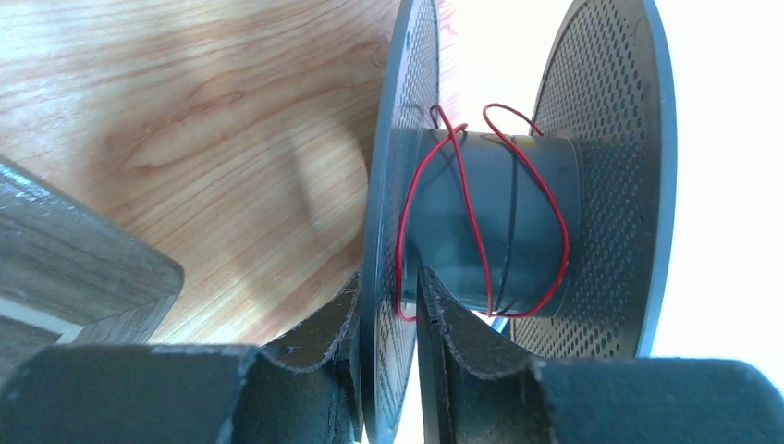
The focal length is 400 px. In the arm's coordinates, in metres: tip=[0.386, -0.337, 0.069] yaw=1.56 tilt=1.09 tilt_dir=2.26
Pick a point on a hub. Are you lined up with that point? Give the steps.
Hub: pixel (522, 222)
Where the gripper would land if lowered vertically: (289, 243)
Offset right in the picture ≈ 0.042 m
Offset up in the picture ≈ 0.015 m
Picture right, in the arm's axes = (cos(yaw), sin(yaw)) = (cos(1.56), sin(1.56)) = (0.011, 1.000)
Picture up, in the arm's axes = (-sin(yaw), cos(yaw)) = (-1.000, 0.011)
Move = offset right × picture right + offset up × picture up = 0.042 × (0.011, 1.000) + 0.015 × (-1.000, 0.011) = (-0.015, 0.042) m
New position = tip + move = (0.386, -0.337) + (-0.015, 0.042) = (0.371, -0.295) m
Length of the move = √((-0.015)² + 0.042²) = 0.045 m
Lined up (within 0.02 m)? 0.045 ≥ 0.02, so no
